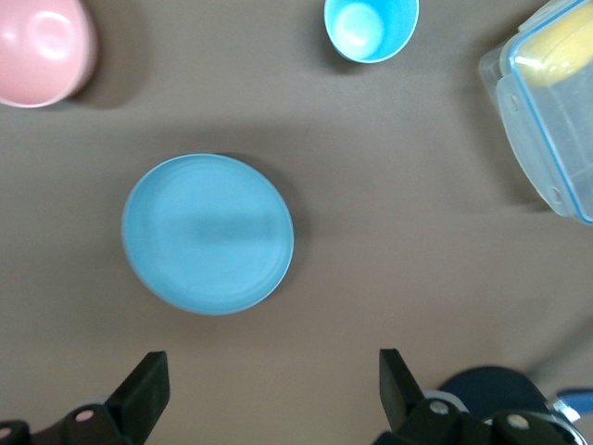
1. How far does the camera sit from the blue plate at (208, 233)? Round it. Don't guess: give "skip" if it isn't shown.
44 cm from the camera.
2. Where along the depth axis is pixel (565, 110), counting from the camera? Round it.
About 33 cm.
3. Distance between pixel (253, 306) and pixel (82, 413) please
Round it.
Roughly 37 cm in a straight line.
